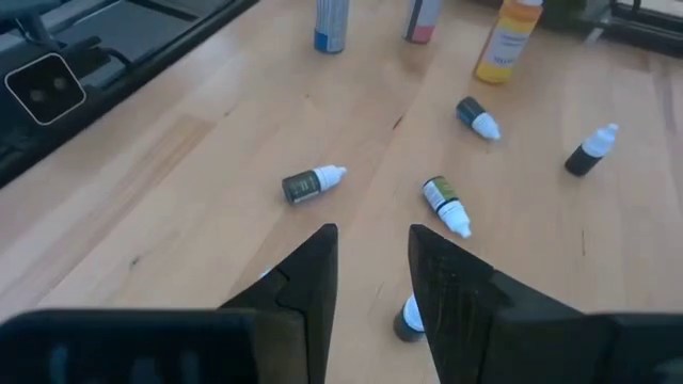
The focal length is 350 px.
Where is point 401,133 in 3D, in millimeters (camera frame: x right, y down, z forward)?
(55, -51, 303)

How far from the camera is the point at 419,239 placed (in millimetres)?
96

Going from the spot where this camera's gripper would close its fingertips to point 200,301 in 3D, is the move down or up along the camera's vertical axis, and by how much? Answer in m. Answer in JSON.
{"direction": "down", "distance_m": 0.047}

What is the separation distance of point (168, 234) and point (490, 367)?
21.9 cm

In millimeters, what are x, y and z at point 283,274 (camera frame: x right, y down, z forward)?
(-12, 17, 72)

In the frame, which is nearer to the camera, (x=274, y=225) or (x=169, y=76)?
(x=274, y=225)

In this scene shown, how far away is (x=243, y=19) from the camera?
0.398 meters

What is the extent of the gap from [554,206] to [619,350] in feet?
0.877

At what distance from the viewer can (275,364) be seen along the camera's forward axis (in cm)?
3.7

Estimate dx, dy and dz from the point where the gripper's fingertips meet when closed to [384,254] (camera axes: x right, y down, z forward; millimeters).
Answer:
(20, 23, 123)

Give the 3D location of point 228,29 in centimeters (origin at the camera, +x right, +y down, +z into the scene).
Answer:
(-12.4, -18.2, 38.4)

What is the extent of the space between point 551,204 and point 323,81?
228mm

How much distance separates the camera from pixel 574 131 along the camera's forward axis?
1.057 ft

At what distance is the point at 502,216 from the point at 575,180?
3.33 inches

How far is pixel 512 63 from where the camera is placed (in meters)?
0.341

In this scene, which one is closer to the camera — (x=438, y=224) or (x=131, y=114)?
(x=438, y=224)

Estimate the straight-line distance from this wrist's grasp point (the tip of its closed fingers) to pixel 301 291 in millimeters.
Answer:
48

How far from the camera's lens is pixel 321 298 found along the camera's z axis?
0.070 meters

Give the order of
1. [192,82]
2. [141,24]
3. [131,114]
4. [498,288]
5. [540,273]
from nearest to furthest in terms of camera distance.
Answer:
[498,288] < [540,273] < [131,114] < [192,82] < [141,24]

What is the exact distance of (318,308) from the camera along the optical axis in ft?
0.217

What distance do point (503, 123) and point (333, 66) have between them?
0.577 ft

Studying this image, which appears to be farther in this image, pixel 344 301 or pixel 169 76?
pixel 169 76

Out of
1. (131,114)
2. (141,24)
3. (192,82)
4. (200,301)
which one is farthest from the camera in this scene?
(141,24)

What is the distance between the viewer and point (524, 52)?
401 millimetres

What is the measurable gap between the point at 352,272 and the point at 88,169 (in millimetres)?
211

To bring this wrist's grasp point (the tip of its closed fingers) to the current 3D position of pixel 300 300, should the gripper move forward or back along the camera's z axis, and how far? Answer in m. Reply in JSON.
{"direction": "back", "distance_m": 0.047}

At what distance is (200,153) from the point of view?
272mm
